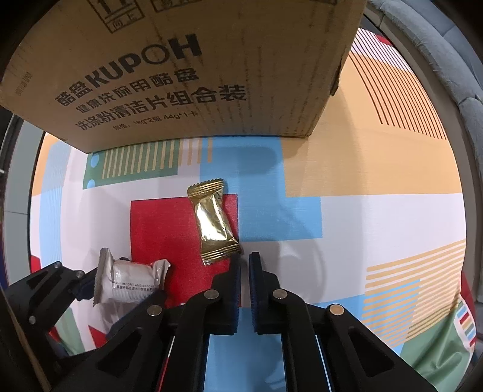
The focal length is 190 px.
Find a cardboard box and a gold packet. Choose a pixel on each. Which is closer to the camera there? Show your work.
Cardboard box: pixel (181, 69), depth ≈ 6.3 cm
Gold packet: pixel (212, 222), depth ≈ 12.6 cm
Depths: 6.3 < 12.6
Answer: cardboard box
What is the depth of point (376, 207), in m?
0.12
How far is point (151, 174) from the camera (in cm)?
14.4
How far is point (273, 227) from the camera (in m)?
0.13
